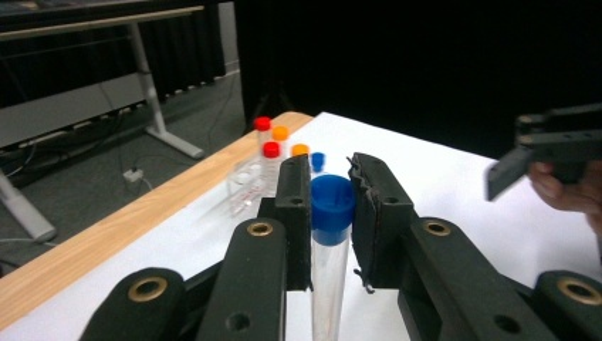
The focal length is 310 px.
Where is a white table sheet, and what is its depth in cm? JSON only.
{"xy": [534, 239], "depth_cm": 40.2}
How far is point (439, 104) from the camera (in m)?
0.94
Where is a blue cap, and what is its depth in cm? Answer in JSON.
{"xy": [332, 198], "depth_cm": 9.3}
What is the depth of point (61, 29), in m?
0.89
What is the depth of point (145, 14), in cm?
105.8
